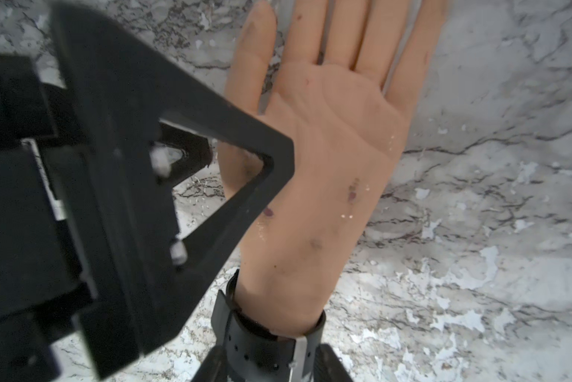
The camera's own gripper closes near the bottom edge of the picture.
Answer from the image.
**Question:** Straight-line distance, gripper fingertips to the watch in cm? Leave out the unit.
**Answer:** 2.8

